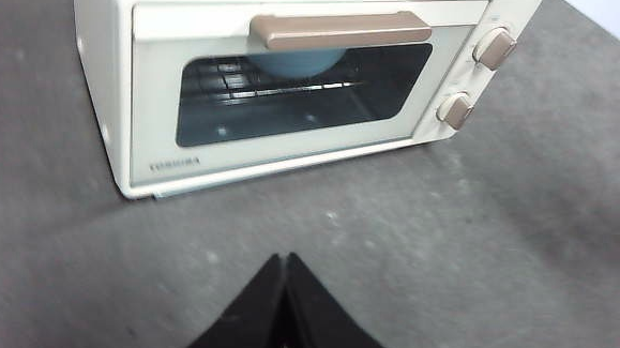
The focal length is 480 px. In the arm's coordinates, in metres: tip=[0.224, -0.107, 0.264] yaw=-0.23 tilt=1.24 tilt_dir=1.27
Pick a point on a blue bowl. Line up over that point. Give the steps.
Blue bowl: pixel (298, 61)
Going straight down, the gripper lands: below the picture
Offset right in the picture ≈ 0.031 m
Offset up in the picture ≈ 0.280 m
Picture right, in the arm's axes = (cos(yaw), sin(yaw)) = (cos(-0.23), sin(-0.23)) = (0.974, -0.228)
Picture up, in the arm's axes = (-sin(yaw), cos(yaw)) = (0.228, 0.974)
Move = offset right × picture right + offset up × picture up = 0.031 × (0.974, -0.228) + 0.280 × (0.228, 0.974) = (0.094, 0.266) m
Goal = tip + move = (0.224, -0.107) + (0.094, 0.266) = (0.318, 0.159) m
Length of the move = √(0.094² + 0.266²) = 0.282 m
Lined up before the move (within 0.02 m)? 0.282 ≥ 0.02, so no
